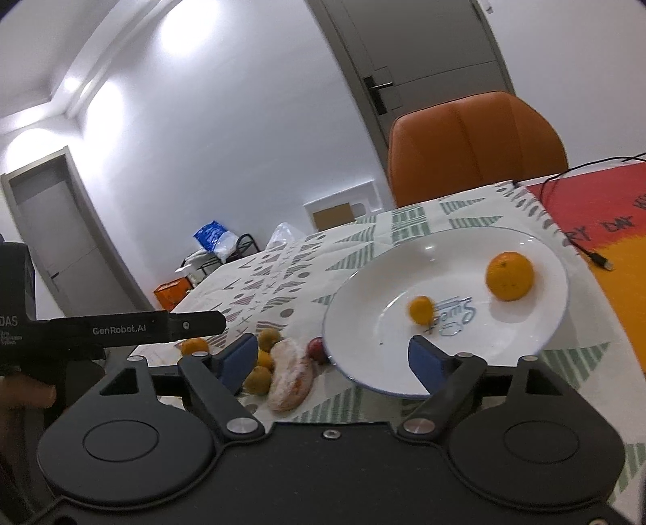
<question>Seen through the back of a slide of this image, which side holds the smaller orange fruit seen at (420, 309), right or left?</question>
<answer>left</answer>
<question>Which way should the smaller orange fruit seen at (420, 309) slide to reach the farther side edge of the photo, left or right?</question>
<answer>left</answer>
